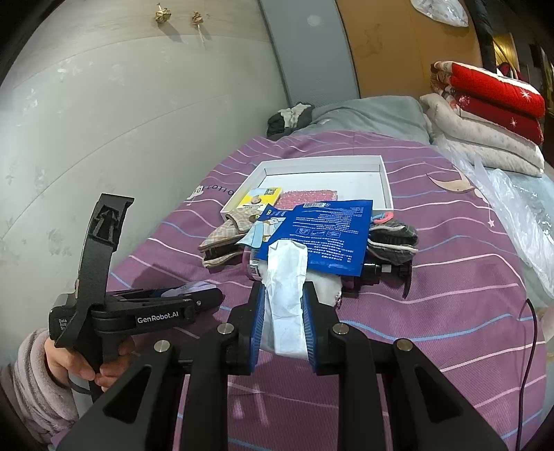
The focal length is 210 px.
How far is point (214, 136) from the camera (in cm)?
68.3
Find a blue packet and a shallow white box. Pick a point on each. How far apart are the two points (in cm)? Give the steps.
Blue packet: at (333, 229), depth ≈ 21.1 cm
Shallow white box: at (355, 176), depth ≈ 40.2 cm
Gap across the image ≈ 14.6 cm
Depth gap = 40.2 - 21.1 = 19.1 cm
Total distance = sqrt(gap across the image^2 + depth gap^2) = sqrt(14.6^2 + 19.1^2) = 24.0 cm
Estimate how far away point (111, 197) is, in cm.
12.1
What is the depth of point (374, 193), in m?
0.344
